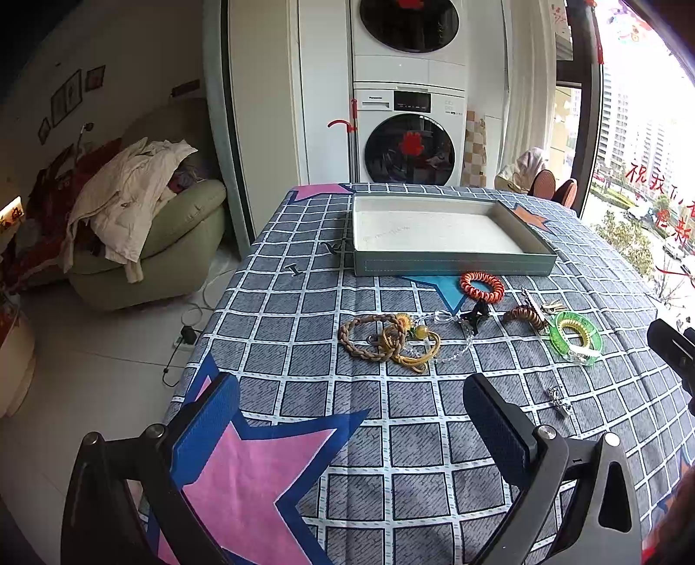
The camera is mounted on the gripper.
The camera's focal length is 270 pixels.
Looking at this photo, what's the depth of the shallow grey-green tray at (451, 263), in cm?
approximately 30.3 centimeters

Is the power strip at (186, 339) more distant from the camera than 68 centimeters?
yes

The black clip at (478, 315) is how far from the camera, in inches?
approximately 9.6 inches

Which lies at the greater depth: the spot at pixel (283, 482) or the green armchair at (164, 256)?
the green armchair at (164, 256)

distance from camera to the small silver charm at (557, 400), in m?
approximately 0.173 meters

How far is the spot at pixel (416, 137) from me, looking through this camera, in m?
approximately 1.184 meters

